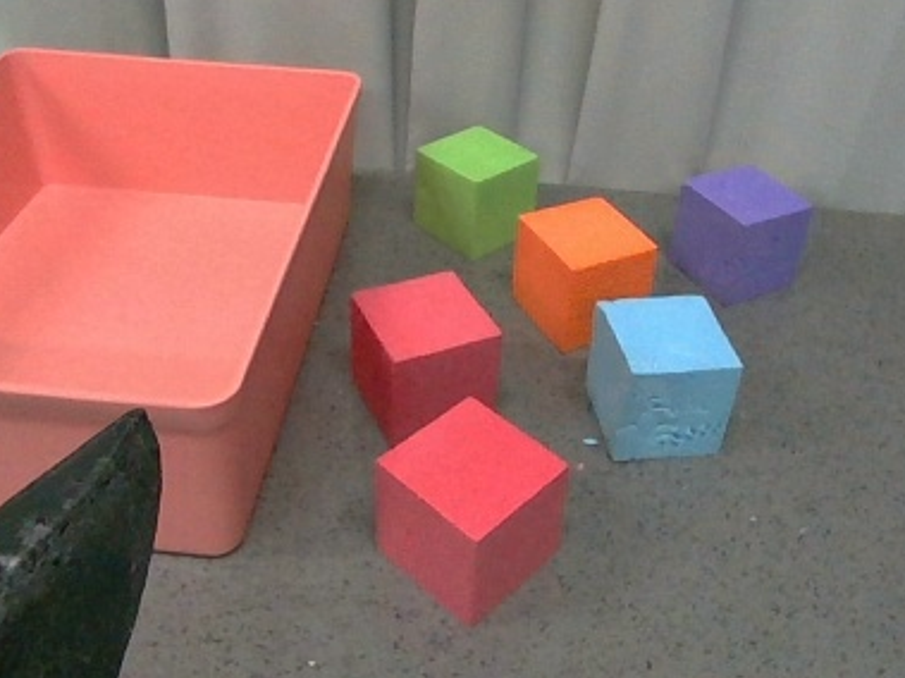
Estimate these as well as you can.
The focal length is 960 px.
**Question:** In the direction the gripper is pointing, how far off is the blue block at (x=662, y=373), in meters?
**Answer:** 0.295 m

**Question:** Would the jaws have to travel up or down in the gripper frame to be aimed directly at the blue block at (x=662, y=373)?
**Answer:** Down

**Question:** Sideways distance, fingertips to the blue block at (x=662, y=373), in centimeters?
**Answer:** Right by 8.8 cm

